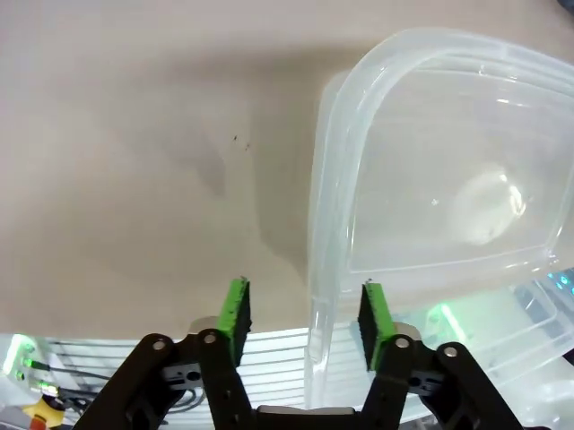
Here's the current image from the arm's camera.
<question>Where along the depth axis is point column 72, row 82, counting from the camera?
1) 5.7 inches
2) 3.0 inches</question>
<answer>1</answer>
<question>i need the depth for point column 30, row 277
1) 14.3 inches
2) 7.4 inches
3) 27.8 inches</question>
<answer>2</answer>
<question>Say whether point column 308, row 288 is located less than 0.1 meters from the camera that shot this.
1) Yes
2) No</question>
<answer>2</answer>
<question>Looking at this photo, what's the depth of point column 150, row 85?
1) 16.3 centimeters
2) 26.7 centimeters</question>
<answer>1</answer>
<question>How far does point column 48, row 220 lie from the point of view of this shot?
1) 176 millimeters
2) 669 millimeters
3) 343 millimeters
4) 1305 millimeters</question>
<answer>1</answer>
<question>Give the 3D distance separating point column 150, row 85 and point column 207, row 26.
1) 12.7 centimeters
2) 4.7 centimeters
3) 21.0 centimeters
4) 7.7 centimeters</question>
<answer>2</answer>
